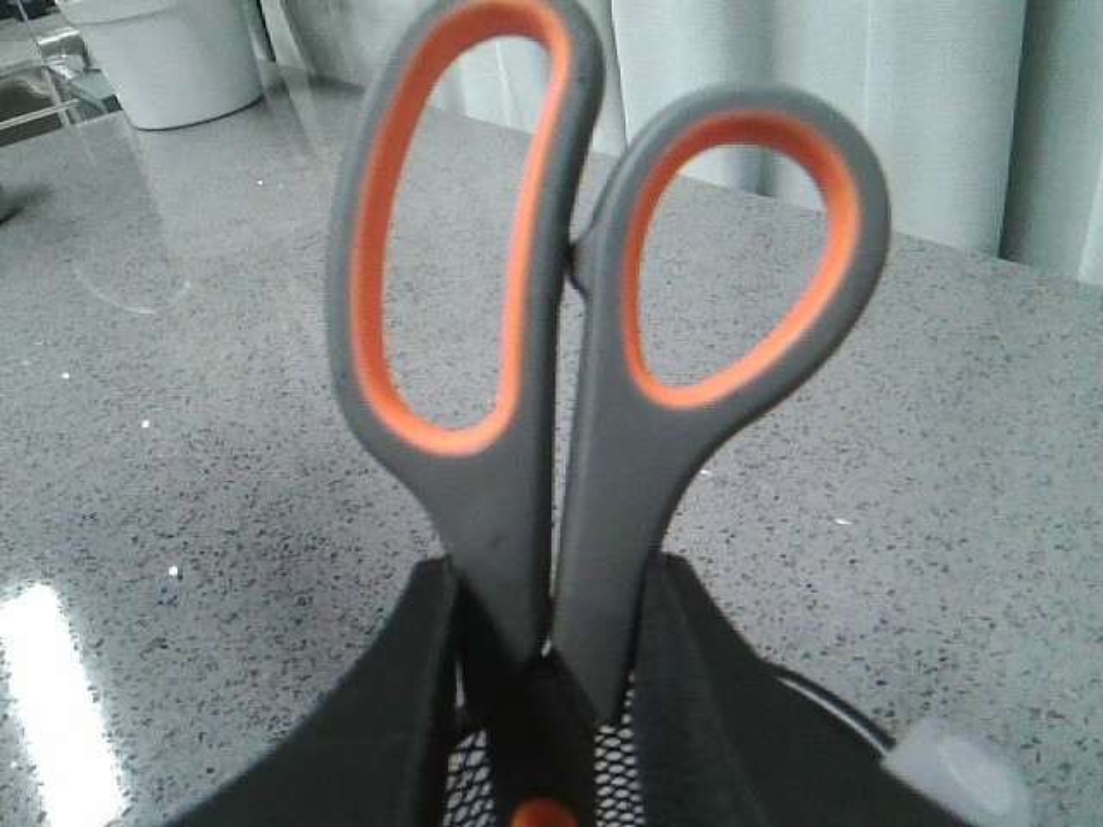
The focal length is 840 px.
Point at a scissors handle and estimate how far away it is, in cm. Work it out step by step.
Position in the image: (479, 478)
Endpoints: (327, 320), (553, 344)
Apparent size = √((553 − 327)² + (344 − 320)²) = 227 px
Physical size ≈ 2.8 cm
Depth = focal length × physical size ÷ apparent size = 840 × 2.8 ÷ 227 = 10.4 cm
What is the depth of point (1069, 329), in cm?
36.9
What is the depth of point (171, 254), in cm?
59.0
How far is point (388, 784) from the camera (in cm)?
6.7
